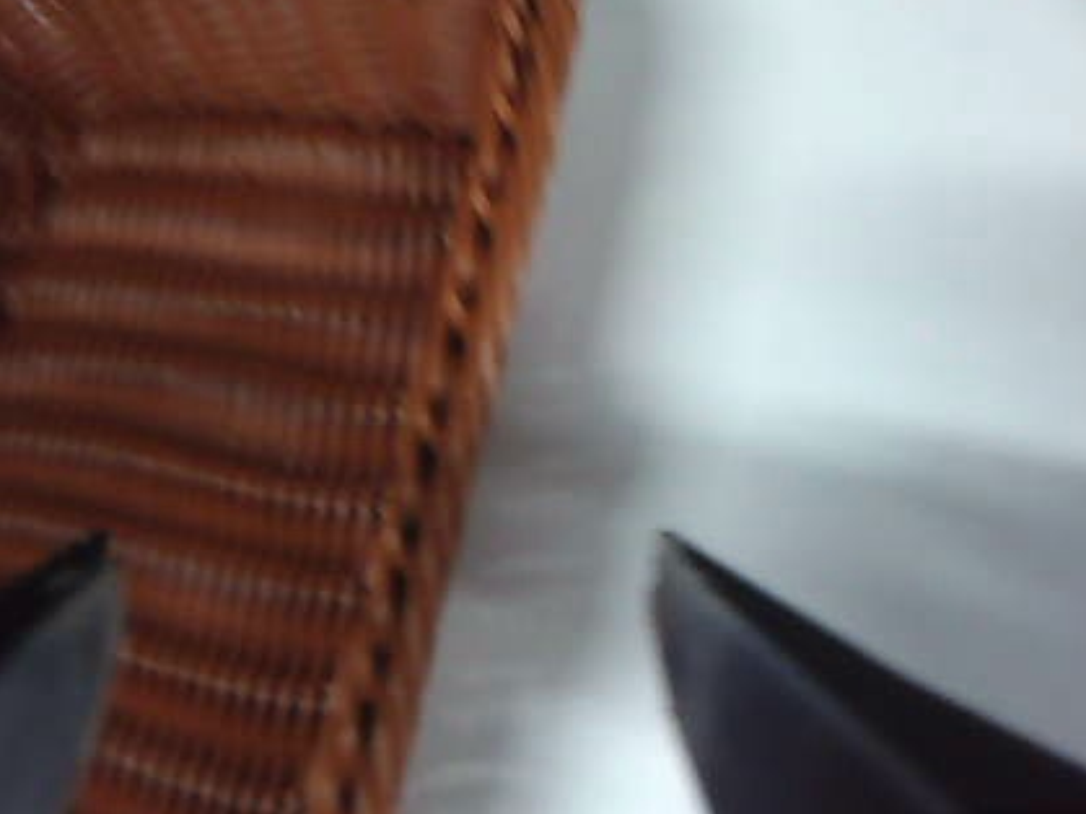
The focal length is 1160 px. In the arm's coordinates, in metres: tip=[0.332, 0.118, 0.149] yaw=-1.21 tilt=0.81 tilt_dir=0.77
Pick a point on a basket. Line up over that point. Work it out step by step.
Basket: at (213, 317)
Going straight down, the gripper lands at: (610, 662)
Offset right in the image ≈ -0.096 m
Offset up in the image ≈ 0.086 m
Image right, in the arm's axes = (cos(yaw), sin(yaw)) = (cos(-1.21), sin(-1.21)) = (0.353, -0.936)
Image up, in the arm's axes = (-sin(yaw), cos(yaw)) = (0.936, 0.353)
Move = offset right × image right + offset up × image up = -0.096 × (0.353, -0.936) + 0.086 × (0.936, 0.353) = (0.047, 0.120) m
New position = tip + move = (0.332, 0.118) + (0.047, 0.120) = (0.379, 0.238) m
Length of the move = √(0.047² + 0.120²) = 0.129 m
Lined up already (within 0.02 m)? 0.129 ≥ 0.02, so no
